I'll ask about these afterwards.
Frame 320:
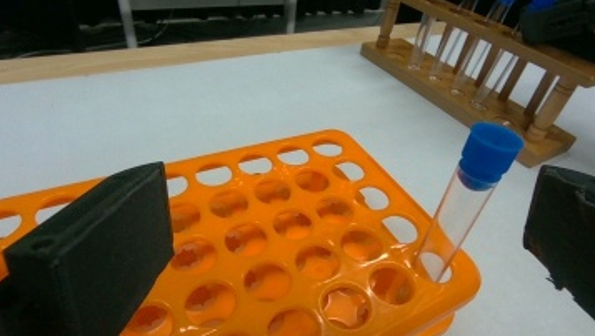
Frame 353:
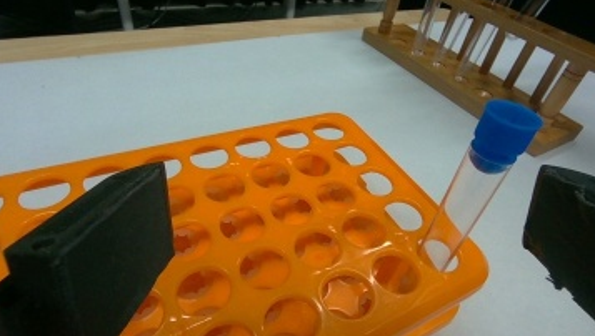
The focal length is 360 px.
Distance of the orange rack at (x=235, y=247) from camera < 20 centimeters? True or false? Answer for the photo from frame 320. true
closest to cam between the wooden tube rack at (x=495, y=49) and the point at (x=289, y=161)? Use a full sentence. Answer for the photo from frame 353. Of the point at (x=289, y=161) and the wooden tube rack at (x=495, y=49), the one nearer the lens is the point at (x=289, y=161).
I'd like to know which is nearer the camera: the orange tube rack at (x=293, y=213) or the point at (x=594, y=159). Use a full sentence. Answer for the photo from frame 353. Between the orange tube rack at (x=293, y=213) and the point at (x=594, y=159), the one closer to the camera is the orange tube rack at (x=293, y=213).
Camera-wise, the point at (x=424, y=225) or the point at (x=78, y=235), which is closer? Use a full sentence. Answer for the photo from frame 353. Of the point at (x=424, y=225) and the point at (x=78, y=235), the lower depth value goes to the point at (x=78, y=235).
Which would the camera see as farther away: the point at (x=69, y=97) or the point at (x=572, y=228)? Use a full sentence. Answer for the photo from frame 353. When the point at (x=69, y=97) and the point at (x=572, y=228) are compared by camera distance, the farther is the point at (x=69, y=97).
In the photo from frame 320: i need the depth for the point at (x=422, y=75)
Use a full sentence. The point at (x=422, y=75) has a depth from the camera of 38.6 centimeters.
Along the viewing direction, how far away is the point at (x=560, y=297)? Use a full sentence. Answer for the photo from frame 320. The point at (x=560, y=297) sits 20.4 centimeters from the camera.
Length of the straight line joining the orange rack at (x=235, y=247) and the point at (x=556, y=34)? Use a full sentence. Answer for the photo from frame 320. The real-world distance between the orange rack at (x=235, y=247) and the point at (x=556, y=34) is approximately 28.4 centimeters.
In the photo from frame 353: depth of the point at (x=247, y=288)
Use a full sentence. The depth of the point at (x=247, y=288) is 12.8 centimeters.
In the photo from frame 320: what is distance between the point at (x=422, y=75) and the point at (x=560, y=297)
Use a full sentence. From the point at (x=422, y=75) to the point at (x=560, y=297) it is 25.4 centimeters.
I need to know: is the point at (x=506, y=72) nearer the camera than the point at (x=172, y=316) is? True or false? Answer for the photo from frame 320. false
